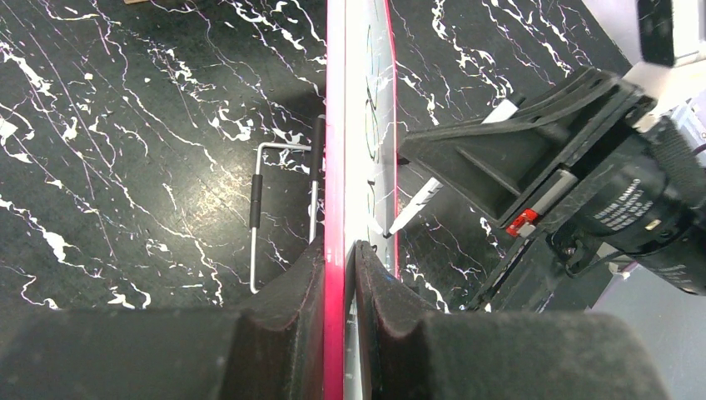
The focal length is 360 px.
Tell me the distance from the viewpoint to pixel (x=330, y=354). Give it in inches.
Answer: Approx. 4.2 inches.
Tell me the distance from the viewpoint to pixel (x=553, y=37). Give it in inches.
Answer: Approx. 20.3 inches.
How far do you reckon pixel (x=590, y=272) is from pixel (x=340, y=264), in inches?
Answer: Approx. 20.0 inches.
Compute the depth of pixel (x=590, y=272) in camera coordinates. Give it in inches.
Answer: Approx. 19.1 inches.
What's the camera's distance to pixel (x=651, y=317), in inches?
Answer: Approx. 20.1 inches.
please estimate depth for pixel (x=340, y=264)
Give it in inches.
Answer: Approx. 4.5 inches.
Give me the range from the camera to pixel (x=211, y=212). Give it in inches.
Answer: Approx. 13.7 inches.
Distance of pixel (x=202, y=111) relative to pixel (x=330, y=354), in inches?
Answer: Approx. 12.5 inches.
